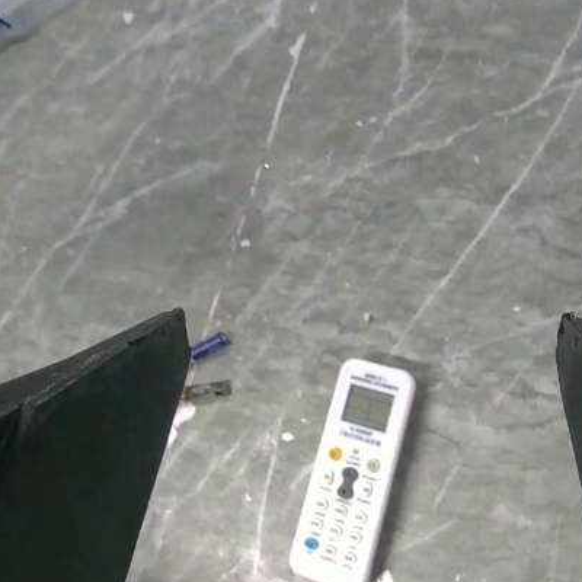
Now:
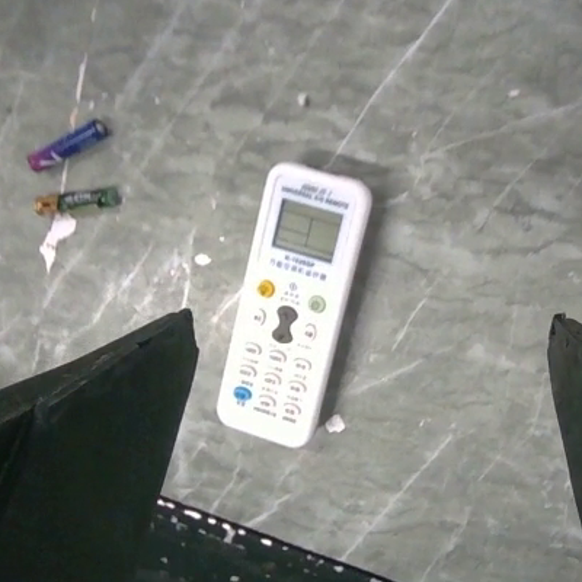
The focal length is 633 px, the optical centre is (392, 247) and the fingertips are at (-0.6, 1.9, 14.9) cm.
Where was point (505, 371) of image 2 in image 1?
[524, 529]
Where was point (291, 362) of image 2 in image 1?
[351, 514]
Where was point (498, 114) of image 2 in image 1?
[506, 323]
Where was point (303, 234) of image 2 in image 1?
[365, 411]
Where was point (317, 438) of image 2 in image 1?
out of view
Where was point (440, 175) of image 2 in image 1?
[466, 368]
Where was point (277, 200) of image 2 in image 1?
[346, 385]
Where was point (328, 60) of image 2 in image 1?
[385, 289]
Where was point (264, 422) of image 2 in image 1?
[327, 570]
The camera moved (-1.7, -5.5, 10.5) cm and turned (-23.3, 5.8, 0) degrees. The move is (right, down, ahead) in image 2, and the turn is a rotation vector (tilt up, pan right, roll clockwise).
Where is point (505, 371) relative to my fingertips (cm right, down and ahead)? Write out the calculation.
In image 1: (524, 529)
Lens distortion: small
Corrected for the turn = (524, 529) rotated by (23.3, -5.8, 0) degrees = (449, 253)
Disparity in y = 253 − 371 = -118 px
Pixels from centre = 253 − 247 = 6 px
Depth = (focal length × move down − pixels from centre × move ahead) / disparity = (633 × (-5.5) − 6 × 10.5) / (-118) = (-3481.5 − 63) / (-118) = -3544.5 / (-118) = 30.0 cm
Right of the camera = (x − centre x) × depth / focal length = (505 − 392) × 30.0 / 633 = 5.4 cm
Down from the camera = (y − centre y) × depth / focal length = (371 − 247) × 30.0 / 633 = 5.9 cm
Offset = (right, down, depth) − fingertips = (5.4, 5.9, 30.0) − (-0.6, 1.9, 14.9) = (6.0, 4.0, 15.1) cm
Would closing now pinch that exact spot? no
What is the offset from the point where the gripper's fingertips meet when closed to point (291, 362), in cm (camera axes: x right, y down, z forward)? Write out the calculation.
In image 1: (351, 514)
Lens distortion: small
Corrected for the turn = (351, 514) rotated by (23.3, -5.8, 0) degrees = (291, 243)
Disparity in y = 243 − 362 = -119 px
Pixels from centre = 243 − 247 = -4 px
Depth = (focal length × move down − pixels from centre × move ahead) / disparity = (633 × (-5.5) − (-4) × 10.5) / (-119) = (-3481.5 − (-42)) / (-119) = -3439.5 / (-119) = 28.9 cm
Right of the camera = (x − centre x) × depth / focal length = (291 − 392) × 28.9 / 633 = -4.6 cm
Down from the camera = (y − centre y) × depth / focal length = (362 − 247) × 28.9 / 633 = 5.3 cm
Offset = (right, down, depth) − fingertips = (-4.6, 5.3, 28.9) − (-0.6, 1.9, 14.9) = (-4.0, 3.4, 14.0) cm
Would closing now pinch that exact spot? no
